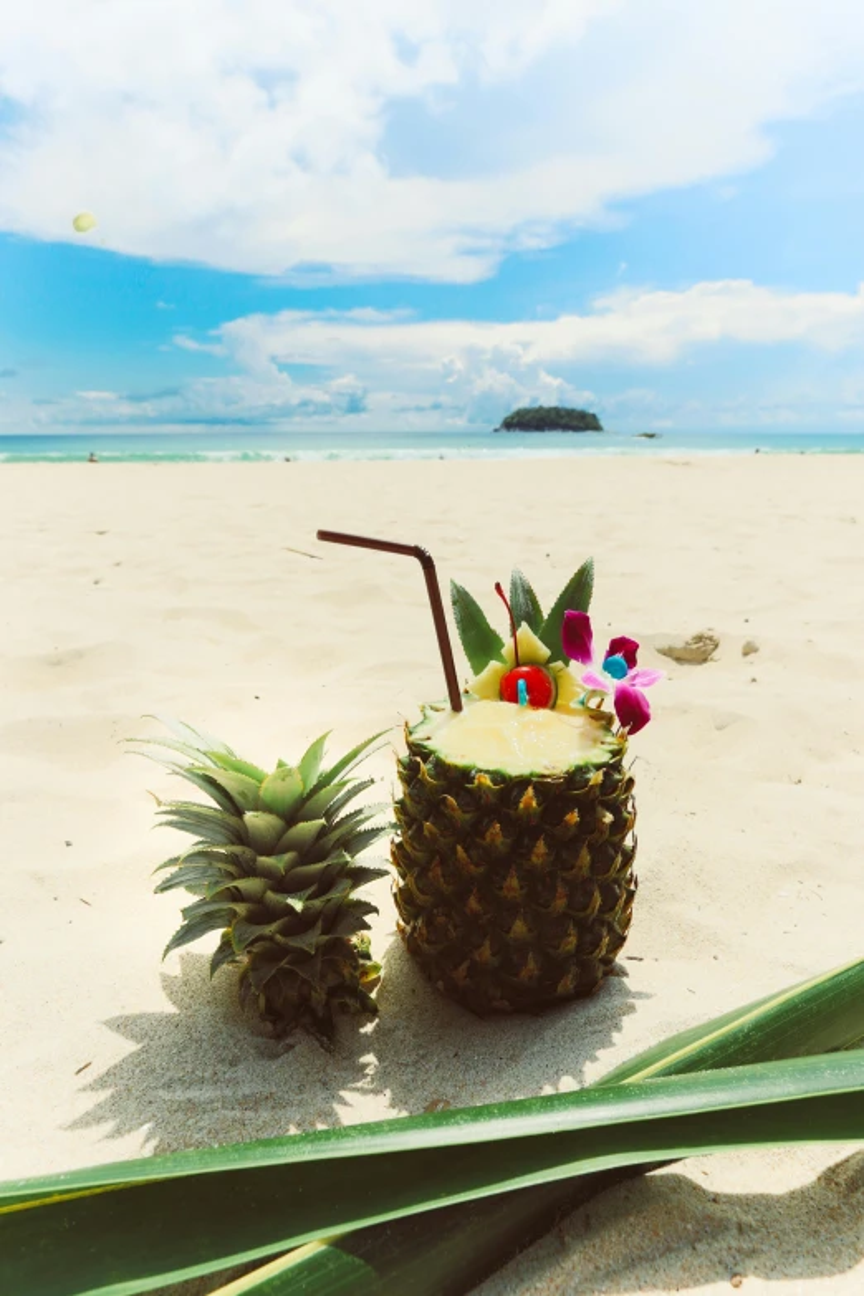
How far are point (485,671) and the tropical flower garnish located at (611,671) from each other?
6.6 cm.
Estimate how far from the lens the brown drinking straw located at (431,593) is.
53.3 cm.
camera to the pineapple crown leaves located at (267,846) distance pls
52.8 cm.
